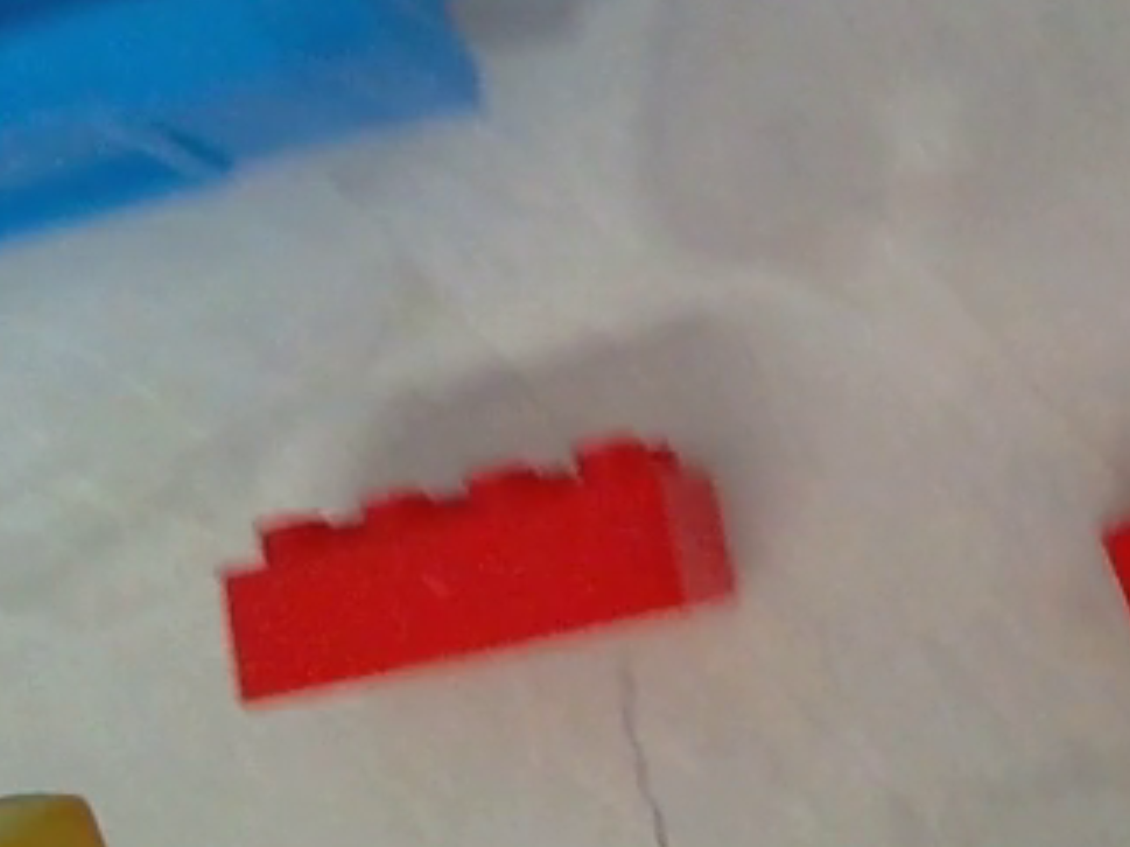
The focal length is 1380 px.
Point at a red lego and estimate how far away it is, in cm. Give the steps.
Location: (526, 558)
Edge pixels: (233, 618), (718, 508)
Span in the image = sqrt((718 - 233)^2 + (618 - 508)^2) = 497 px
Physical span ≈ 6.8 cm
Depth = focal length * physical span / span in the image = 1380 * 6.8 / 497 = 18.9 cm
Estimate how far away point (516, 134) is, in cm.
22.0
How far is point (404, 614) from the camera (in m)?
0.181
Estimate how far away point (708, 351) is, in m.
0.209
